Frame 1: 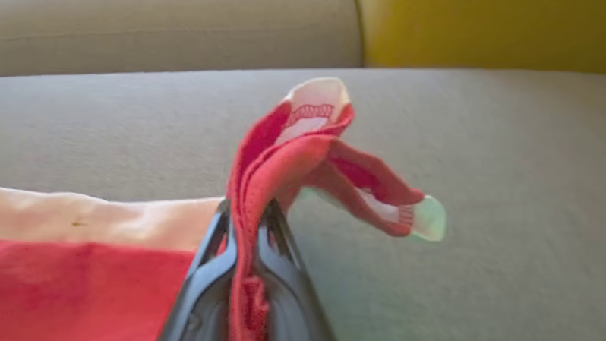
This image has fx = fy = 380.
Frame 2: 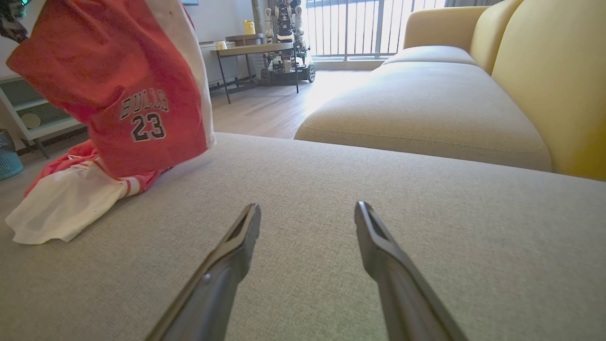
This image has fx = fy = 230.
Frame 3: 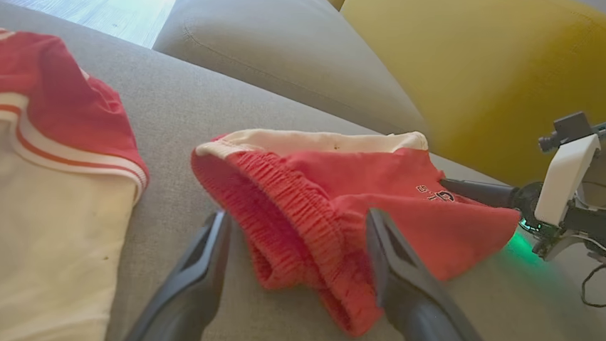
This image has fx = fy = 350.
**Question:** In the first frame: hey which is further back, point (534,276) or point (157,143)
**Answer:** Point (157,143)

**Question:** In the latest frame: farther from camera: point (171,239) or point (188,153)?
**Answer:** Point (188,153)

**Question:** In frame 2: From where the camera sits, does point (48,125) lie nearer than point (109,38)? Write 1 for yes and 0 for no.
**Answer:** 0

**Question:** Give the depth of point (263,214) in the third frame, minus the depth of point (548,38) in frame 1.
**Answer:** -22.6 centimetres

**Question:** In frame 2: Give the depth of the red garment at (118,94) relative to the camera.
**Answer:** 23.8 centimetres

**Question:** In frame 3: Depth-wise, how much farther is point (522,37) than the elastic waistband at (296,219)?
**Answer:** 54.4 centimetres

